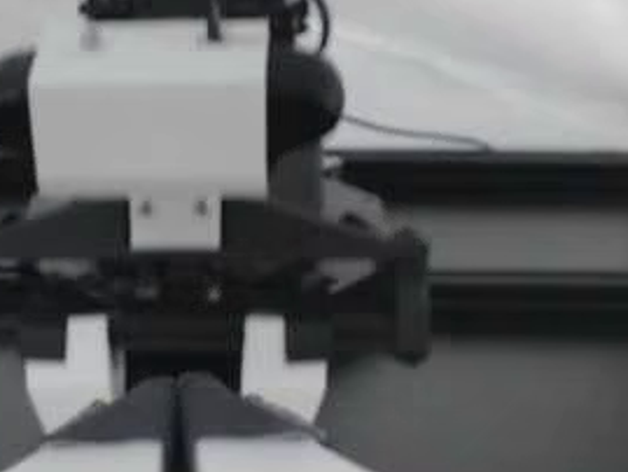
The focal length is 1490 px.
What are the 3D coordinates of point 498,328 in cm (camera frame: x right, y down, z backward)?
(9.7, 4.9, -79.8)

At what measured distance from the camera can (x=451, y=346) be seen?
0.778m

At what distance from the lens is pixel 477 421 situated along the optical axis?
2.354 feet

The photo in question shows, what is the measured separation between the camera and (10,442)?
0.678 metres

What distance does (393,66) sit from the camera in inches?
38.65

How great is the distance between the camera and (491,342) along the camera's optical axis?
784 millimetres

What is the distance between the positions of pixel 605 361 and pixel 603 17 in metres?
0.284

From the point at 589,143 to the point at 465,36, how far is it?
0.112 m

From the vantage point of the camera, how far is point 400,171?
93.9 cm

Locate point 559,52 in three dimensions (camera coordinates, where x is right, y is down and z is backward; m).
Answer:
(0.156, -0.117, -0.977)

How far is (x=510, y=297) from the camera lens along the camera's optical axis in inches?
31.84

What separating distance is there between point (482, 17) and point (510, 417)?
1.097 ft

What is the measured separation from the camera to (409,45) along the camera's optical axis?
976 mm

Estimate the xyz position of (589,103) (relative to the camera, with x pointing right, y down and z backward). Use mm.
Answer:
(178, -85, -991)

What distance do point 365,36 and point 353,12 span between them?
0.057 ft

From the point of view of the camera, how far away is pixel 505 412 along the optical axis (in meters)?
0.725
